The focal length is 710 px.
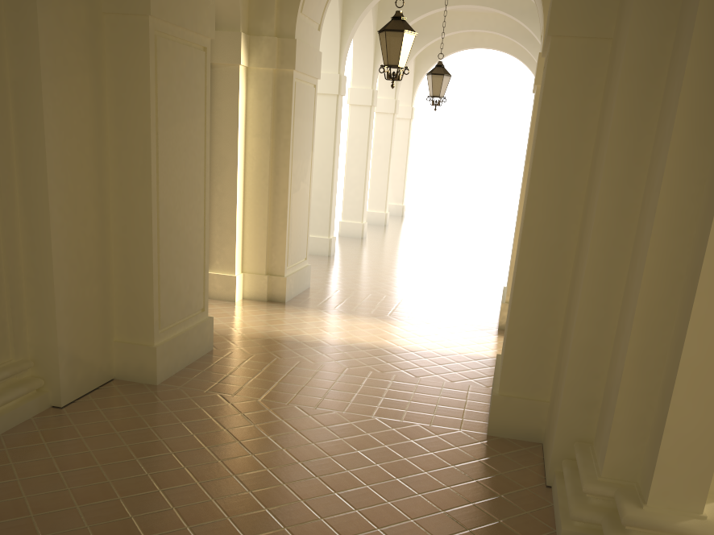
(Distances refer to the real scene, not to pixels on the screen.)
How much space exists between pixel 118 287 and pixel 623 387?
5090mm

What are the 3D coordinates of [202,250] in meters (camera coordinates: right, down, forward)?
(-1.82, -0.19, 8.46)

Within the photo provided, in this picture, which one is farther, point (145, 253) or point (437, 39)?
point (437, 39)

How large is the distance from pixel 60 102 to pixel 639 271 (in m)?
4.95

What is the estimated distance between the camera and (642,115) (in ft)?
17.1

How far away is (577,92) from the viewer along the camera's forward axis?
6210 mm

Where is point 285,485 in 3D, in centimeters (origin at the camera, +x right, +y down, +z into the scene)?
(-57, 172, 540)

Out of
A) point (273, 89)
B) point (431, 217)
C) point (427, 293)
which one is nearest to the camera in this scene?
point (273, 89)

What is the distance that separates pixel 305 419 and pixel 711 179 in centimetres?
411

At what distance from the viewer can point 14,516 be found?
4.67 metres

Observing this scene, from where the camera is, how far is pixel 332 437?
6.40 meters

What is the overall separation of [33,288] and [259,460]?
264 cm

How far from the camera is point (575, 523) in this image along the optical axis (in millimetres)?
4810

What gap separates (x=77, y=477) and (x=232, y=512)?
4.32 ft

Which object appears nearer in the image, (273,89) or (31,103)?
(31,103)

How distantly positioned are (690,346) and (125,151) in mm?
5406

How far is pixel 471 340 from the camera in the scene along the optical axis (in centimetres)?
1029

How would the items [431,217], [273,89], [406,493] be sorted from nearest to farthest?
[406,493], [273,89], [431,217]

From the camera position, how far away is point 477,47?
88.0ft

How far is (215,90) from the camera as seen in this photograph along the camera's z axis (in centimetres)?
1114

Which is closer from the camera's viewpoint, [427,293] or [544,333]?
[544,333]

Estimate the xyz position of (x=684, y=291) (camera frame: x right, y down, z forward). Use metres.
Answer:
(2.07, 0.15, 4.50)

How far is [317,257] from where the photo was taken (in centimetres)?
1668
